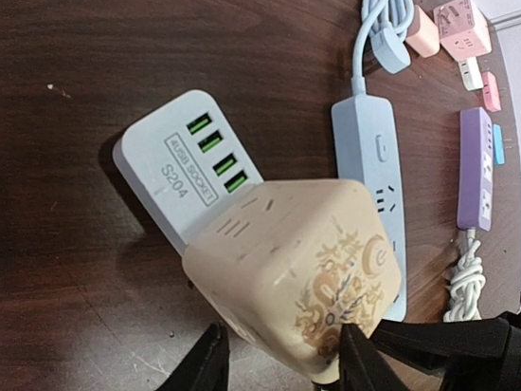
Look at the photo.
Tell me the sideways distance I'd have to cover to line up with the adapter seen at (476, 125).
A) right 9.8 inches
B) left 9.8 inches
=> A
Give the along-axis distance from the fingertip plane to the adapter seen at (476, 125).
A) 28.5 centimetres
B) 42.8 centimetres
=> A
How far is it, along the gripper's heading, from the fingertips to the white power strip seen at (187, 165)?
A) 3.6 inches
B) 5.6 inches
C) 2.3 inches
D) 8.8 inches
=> C
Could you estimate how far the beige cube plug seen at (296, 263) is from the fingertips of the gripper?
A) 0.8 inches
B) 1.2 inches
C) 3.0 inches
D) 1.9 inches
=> B
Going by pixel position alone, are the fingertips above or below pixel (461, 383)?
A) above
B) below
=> A
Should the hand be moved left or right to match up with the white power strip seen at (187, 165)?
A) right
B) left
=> B
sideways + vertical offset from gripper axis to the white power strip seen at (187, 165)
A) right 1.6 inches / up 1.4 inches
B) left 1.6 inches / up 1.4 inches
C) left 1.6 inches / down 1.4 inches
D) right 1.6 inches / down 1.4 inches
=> B
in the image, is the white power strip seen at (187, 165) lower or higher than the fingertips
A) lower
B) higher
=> B
